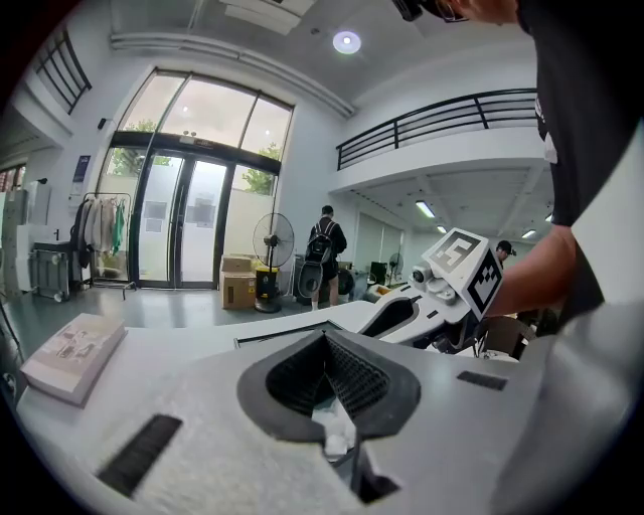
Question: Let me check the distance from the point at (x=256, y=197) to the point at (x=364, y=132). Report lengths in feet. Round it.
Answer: 9 feet

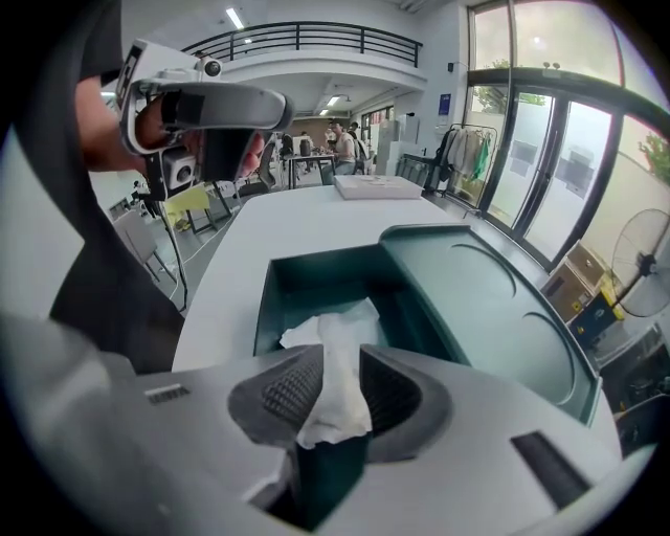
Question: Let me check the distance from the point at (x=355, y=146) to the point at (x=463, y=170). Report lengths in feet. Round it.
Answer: 6 feet

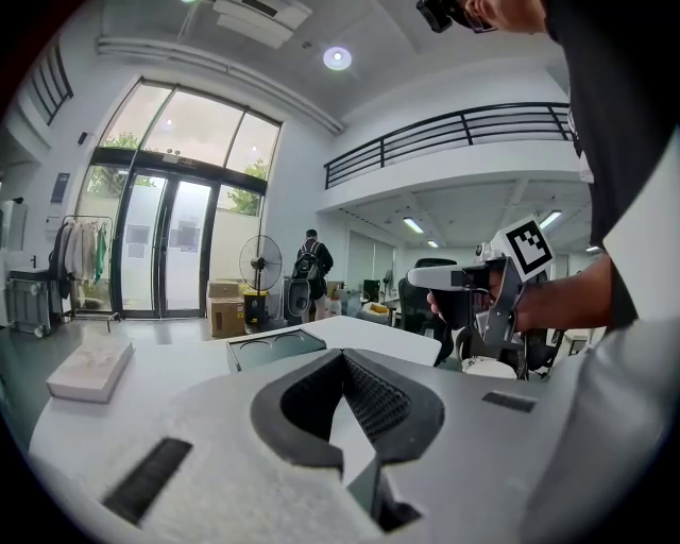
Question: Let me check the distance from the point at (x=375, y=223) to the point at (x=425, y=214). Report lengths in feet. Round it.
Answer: 6 feet

